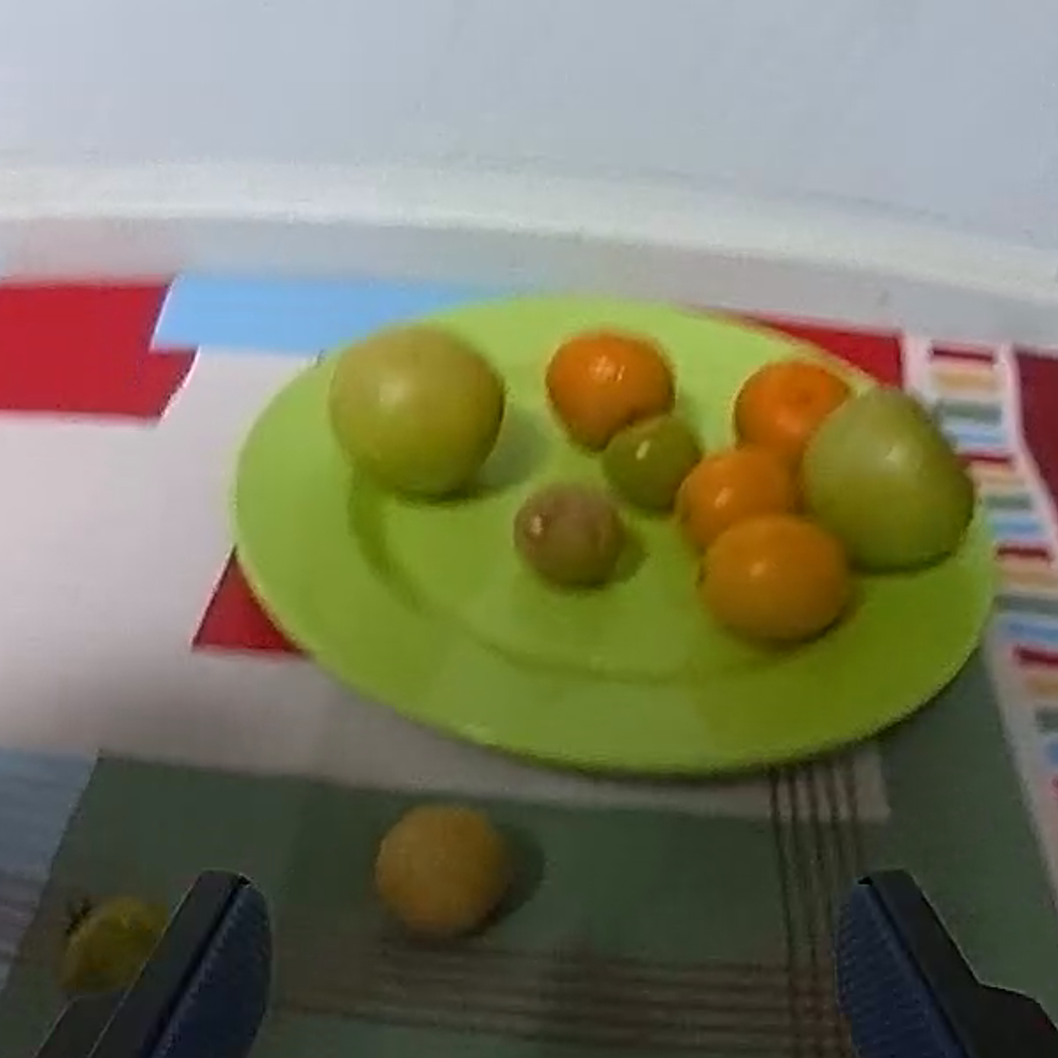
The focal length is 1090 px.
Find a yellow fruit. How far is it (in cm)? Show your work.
Location: (442, 872)
Opposite edges: (374, 871), (509, 871)
Size in the image = 509 − 374 = 135 px
Real size ≈ 2.6 cm
Distance from the camera = focal length × real size ÷ size in the image = 1090 × 2.6 ÷ 135 = 21.0 cm
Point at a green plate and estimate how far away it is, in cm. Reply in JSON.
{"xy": [539, 686], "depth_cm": 25.3}
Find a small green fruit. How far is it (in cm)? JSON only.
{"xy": [108, 938], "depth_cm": 18.1}
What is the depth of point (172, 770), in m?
0.242
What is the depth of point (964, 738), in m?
0.267
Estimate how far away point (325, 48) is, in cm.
36.6
